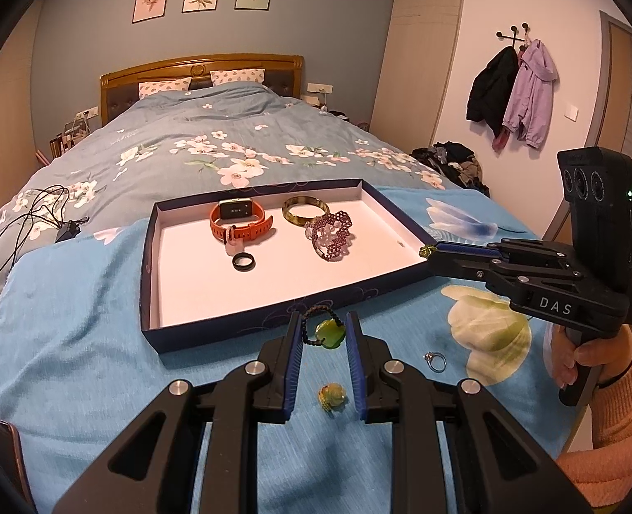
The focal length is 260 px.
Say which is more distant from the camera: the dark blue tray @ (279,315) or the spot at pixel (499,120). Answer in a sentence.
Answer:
The spot at pixel (499,120) is further away.
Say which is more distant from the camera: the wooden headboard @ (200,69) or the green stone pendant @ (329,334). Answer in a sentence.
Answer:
The wooden headboard is further away.
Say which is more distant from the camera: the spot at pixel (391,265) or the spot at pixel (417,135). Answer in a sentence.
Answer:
The spot at pixel (417,135) is further away.
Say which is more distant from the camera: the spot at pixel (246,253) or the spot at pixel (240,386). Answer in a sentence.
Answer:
The spot at pixel (246,253) is further away.
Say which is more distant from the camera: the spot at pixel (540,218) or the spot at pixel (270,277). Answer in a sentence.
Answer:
The spot at pixel (540,218) is further away.
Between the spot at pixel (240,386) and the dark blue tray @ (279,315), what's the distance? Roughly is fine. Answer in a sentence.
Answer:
It's about 12 centimeters.
